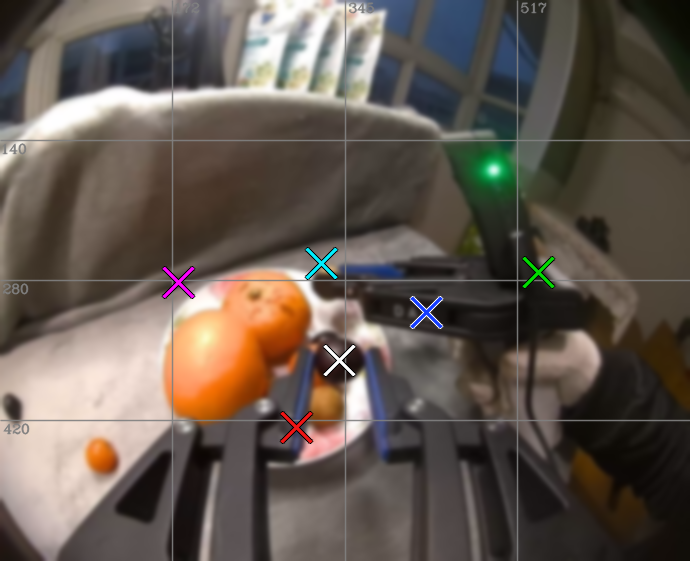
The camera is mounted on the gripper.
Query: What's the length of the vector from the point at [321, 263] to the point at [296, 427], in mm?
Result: 263 millimetres.
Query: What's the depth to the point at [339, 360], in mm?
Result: 117 millimetres.
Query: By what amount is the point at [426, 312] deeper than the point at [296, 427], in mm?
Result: 47 millimetres.
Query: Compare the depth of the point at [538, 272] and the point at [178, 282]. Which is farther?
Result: The point at [178, 282].
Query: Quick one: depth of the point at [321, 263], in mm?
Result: 325 millimetres.
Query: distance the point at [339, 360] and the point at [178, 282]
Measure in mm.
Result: 228 millimetres.
